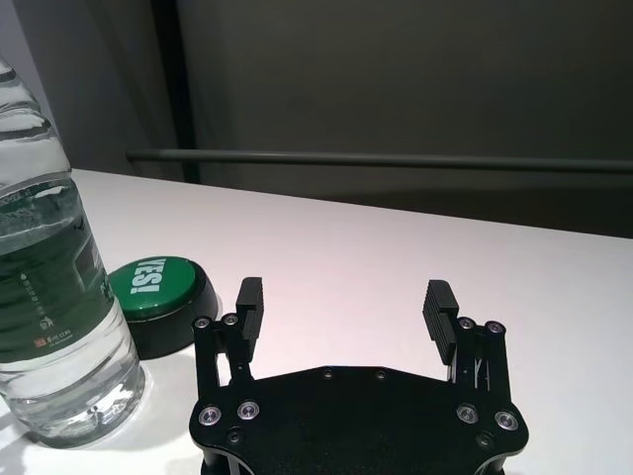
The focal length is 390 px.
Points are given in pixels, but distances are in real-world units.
how far between pixel (46, 449) and pixel (344, 276)
Tell me briefly.

It comes to 22.9 cm.

In terms of depth, which comes first from the camera: pixel (405, 231) or pixel (159, 337)? Tell me briefly.

Pixel (159, 337), I think.

Need depth of pixel (344, 276) from the camera. Tell me briefly.

The depth is 34.1 cm.

For this image, determine the depth of pixel (557, 273). Tell me briefly.

Somewhere near 34.8 cm.

Pixel (349, 429) — depth? Tell me briefly.

It's 10.1 cm away.

Give me the depth of pixel (46, 449). Tell me briefly.

It's roughly 20.0 cm from the lens.

